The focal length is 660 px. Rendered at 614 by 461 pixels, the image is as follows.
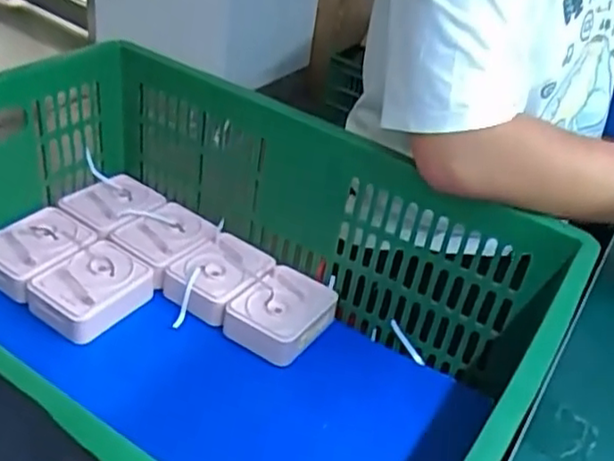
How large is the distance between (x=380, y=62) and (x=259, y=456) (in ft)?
1.53

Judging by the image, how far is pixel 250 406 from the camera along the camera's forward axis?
0.74 m

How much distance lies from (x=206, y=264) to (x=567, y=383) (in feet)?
1.48

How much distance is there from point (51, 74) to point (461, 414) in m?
0.64

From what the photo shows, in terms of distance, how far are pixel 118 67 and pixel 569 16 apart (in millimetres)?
569

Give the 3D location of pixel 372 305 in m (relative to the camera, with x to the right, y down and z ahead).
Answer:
(0.082, 0.094, 0.834)

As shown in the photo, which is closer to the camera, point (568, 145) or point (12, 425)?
point (12, 425)

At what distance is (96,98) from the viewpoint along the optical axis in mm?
892

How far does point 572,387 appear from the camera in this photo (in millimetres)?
582

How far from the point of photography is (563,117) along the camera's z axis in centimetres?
85.9

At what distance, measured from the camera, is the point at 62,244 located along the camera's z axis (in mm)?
835

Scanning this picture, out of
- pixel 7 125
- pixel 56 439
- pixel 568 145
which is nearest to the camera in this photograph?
pixel 56 439

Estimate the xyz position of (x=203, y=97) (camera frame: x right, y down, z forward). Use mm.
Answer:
(-132, -169, 843)

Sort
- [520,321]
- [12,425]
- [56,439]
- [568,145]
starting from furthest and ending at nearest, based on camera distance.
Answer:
[520,321]
[568,145]
[56,439]
[12,425]

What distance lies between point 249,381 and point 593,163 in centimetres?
43.7

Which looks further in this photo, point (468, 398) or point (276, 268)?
point (276, 268)

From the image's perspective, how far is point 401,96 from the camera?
0.76 metres

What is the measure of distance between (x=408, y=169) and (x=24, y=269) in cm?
46.4

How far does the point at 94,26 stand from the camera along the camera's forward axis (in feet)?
8.33

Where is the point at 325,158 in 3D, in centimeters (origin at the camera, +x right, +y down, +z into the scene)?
(2.1, -8.3, 77.0)

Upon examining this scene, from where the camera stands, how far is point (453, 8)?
0.63 meters

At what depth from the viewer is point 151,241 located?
0.87 meters

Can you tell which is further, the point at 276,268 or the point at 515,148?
the point at 276,268
